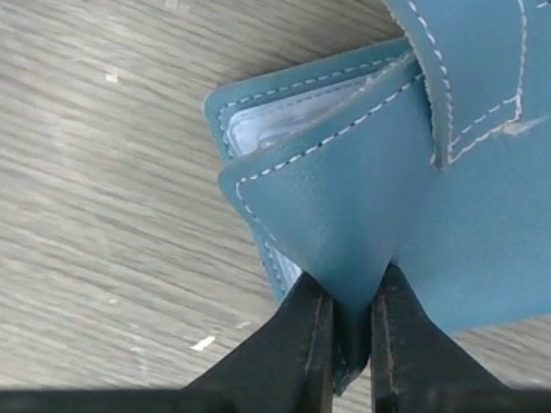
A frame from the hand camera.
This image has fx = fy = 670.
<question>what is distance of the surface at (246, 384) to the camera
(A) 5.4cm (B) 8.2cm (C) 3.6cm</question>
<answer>(B)</answer>
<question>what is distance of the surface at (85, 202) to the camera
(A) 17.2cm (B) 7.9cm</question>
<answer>(A)</answer>
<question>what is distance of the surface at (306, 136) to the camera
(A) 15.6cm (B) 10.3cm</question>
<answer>(B)</answer>
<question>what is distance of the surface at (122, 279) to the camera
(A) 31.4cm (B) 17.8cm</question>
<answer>(B)</answer>
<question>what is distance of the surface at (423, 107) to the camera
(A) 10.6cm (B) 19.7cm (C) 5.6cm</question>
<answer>(A)</answer>
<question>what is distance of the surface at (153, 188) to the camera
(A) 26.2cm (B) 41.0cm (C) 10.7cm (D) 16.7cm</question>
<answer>(D)</answer>
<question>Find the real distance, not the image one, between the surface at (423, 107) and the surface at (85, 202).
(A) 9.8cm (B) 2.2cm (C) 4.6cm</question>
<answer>(A)</answer>
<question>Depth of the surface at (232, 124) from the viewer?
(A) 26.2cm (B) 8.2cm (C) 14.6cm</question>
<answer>(C)</answer>
